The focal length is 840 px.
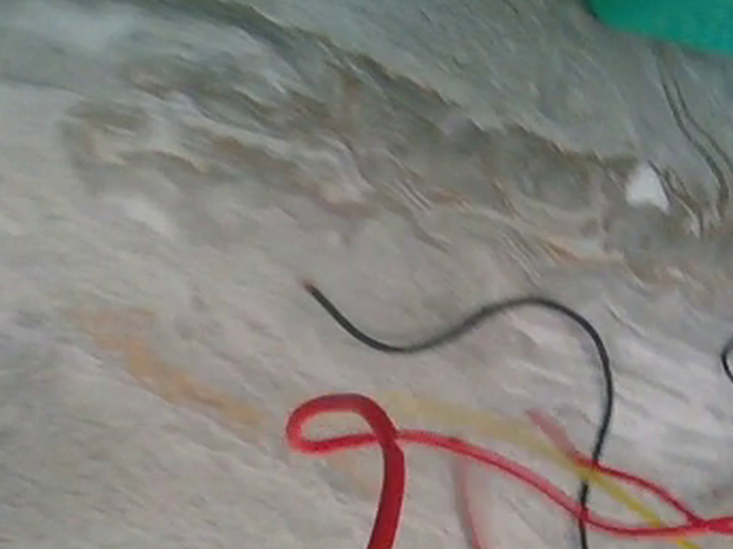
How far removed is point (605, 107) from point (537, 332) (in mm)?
97

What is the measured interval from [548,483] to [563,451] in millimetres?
14

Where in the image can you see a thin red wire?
(392, 483)

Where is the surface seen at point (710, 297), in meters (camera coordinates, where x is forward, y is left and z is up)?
(0.353, -0.144, -0.010)

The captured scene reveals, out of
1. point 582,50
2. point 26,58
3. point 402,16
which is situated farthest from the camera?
point 582,50

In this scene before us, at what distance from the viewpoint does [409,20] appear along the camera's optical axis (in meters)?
0.311

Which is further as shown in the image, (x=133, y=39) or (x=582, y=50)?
(x=582, y=50)

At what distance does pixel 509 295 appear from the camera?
316 mm

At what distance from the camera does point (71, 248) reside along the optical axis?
25.8 cm

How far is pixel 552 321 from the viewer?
12.69 inches

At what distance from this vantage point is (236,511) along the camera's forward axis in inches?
10.61

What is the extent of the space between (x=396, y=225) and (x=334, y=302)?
3.7 centimetres

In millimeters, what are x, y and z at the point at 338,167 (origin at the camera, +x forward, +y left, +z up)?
(294, 10, 37)

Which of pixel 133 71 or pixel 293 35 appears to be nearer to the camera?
pixel 133 71

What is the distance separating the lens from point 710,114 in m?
0.363

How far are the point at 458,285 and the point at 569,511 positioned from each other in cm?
9.7

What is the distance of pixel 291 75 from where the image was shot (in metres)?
0.291

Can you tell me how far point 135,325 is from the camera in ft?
0.862
